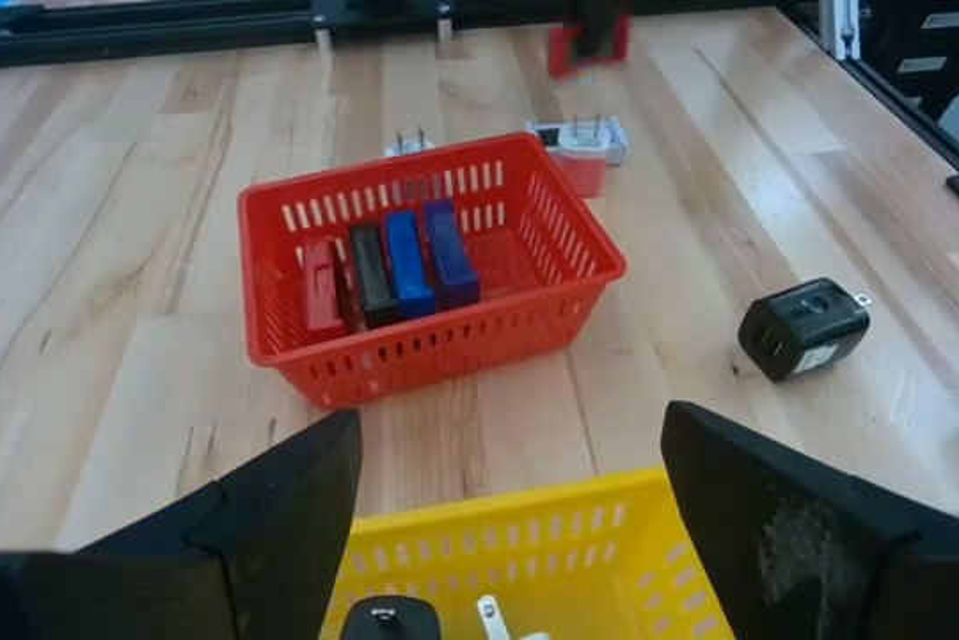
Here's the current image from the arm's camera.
Does the black cube-shaped charger seen at (x=805, y=329) stretch wider than 0.92 inches?
(A) No (B) Yes
Answer: (B)
I'd like the distance from the camera to the black cube-shaped charger seen at (x=805, y=329).
(A) 30 inches (B) 10 inches (C) 17 inches (D) 53 inches
Answer: (B)
